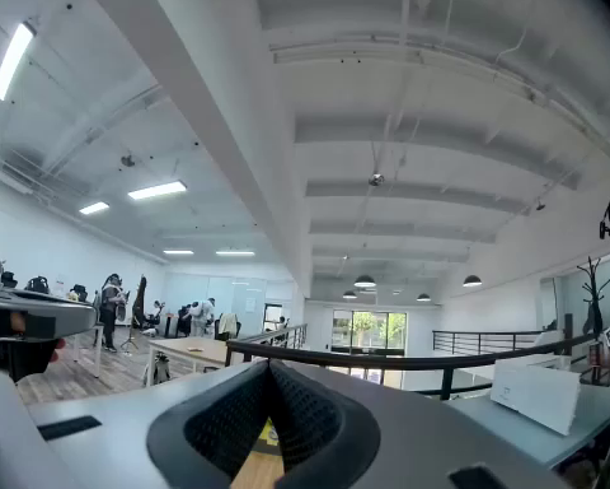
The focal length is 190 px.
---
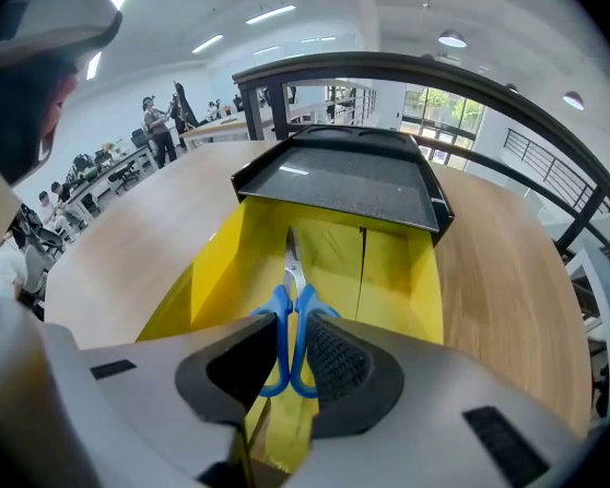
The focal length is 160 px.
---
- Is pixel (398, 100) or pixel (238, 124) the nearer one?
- Pixel (238, 124).
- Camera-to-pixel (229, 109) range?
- 4.33 m.
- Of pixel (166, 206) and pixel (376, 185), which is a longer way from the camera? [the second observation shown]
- Pixel (166, 206).
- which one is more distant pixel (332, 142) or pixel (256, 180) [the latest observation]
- Pixel (332, 142).
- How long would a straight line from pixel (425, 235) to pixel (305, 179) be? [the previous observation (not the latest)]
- 3.52 m.
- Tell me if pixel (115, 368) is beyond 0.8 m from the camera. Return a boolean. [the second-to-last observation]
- True
